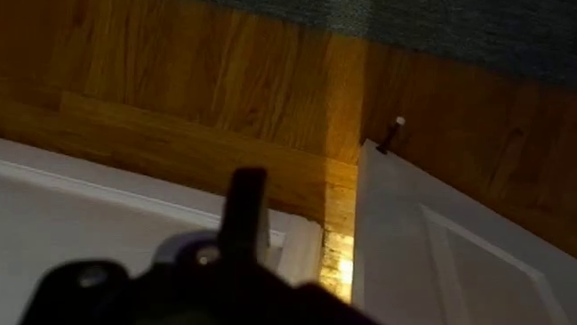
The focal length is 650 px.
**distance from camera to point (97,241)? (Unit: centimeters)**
~120.4 cm

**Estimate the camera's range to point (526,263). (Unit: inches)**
~46.8 in

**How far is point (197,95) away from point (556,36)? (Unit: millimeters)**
~762 mm

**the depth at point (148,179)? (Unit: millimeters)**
~1462 mm

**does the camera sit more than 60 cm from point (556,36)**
Yes

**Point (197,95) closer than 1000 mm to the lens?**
No

